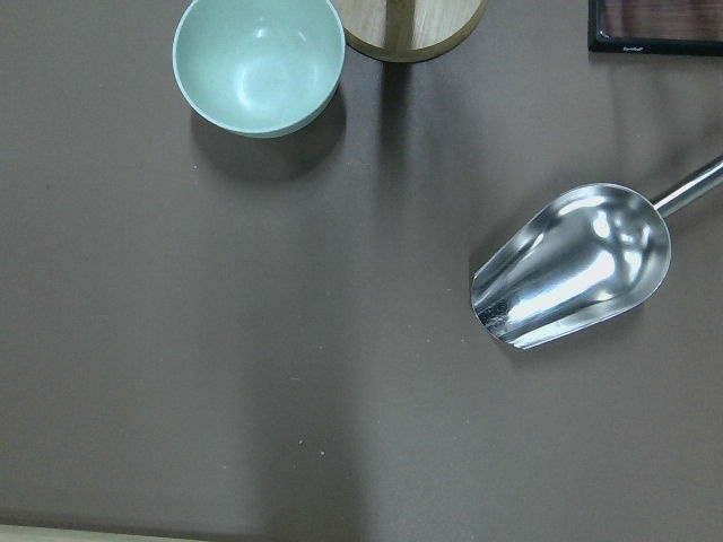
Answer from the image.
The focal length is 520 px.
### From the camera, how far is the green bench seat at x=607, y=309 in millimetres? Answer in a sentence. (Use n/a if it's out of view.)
n/a

### Pixel x=330, y=247: more than 700 mm from the lens or not? Reply YES or NO.
NO

### What's the camera depth reading for pixel x=546, y=416 in millimetres? Answer in a sentence.
Along the camera's viewing axis, pixel x=546, y=416 is 408 mm out.

### How distant is pixel x=279, y=110 from the metal scoop at x=571, y=265 in millimetres? Answer in a sentence. (Use n/a if it's out of view.)
Measured point to point, the metal scoop at x=571, y=265 and pixel x=279, y=110 are 267 mm apart.

